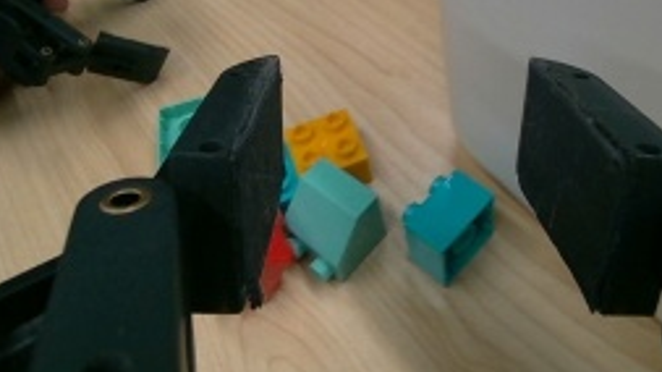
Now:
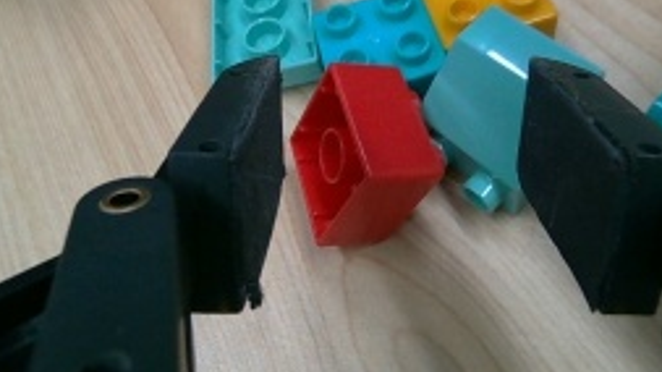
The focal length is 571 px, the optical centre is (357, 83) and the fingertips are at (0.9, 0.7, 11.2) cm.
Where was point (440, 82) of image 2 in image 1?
[294, 203]
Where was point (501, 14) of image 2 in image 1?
[325, 163]
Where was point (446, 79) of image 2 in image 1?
[297, 202]
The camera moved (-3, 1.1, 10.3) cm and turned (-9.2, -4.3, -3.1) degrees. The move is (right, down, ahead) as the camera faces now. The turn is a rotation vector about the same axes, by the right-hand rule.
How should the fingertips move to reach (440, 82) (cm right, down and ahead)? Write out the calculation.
Match in image 1: (294, 203)
Lens distortion: small
Without the rotation = (294, 203) rotated by (9.2, 4.3, 3.1) degrees = (334, 107)
Parallax in x = 334 - 440 = -106 px
Pixels from centre = 334 - 357 = -23 px
Depth = (focal length * move right - pixels from centre * move ahead) / parallax = (571 * (-3) - (-23) * 10.3) / (-106) = (-1713 - (-236.9)) / (-106) = -1476.1 / (-106) = 13.9 cm
Right of the camera = (x - centre x) * depth / focal length = (440 - 357) * 13.9 / 571 = 2.0 cm
Down from the camera = (y - centre y) * depth / focal length = (82 - 83) * 13.9 / 571 = 0.0 cm
Offset = (right, down, depth) - fingertips = (2.0, 0.0, 13.9) - (0.9, 0.7, 11.2) = (1.1, -0.7, 2.7) cm
Would closing now pinch that exact spot? no
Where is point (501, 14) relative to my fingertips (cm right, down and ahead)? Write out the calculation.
Match in image 1: (325, 163)
Lens distortion: small
Without the rotation = (325, 163) rotated by (9.2, 4.3, 3.1) degrees = (366, 70)
Parallax in x = 366 - 501 = -135 px
Pixels from centre = 366 - 357 = 9 px
Depth = (focal length * move right - pixels from centre * move ahead) / parallax = (571 * (-3) - 9 * 10.3) / (-135) = (-1713 - 92.7) / (-135) = -1805.7 / (-135) = 13.4 cm
Right of the camera = (x - centre x) * depth / focal length = (501 - 357) * 13.4 / 571 = 3.4 cm
Down from the camera = (y - centre y) * depth / focal length = (14 - 83) * 13.4 / 571 = -1.6 cm
Offset = (right, down, depth) - fingertips = (3.4, -1.6, 13.4) - (0.9, 0.7, 11.2) = (2.5, -2.3, 2.2) cm
Would closing now pinch that exact spot? no
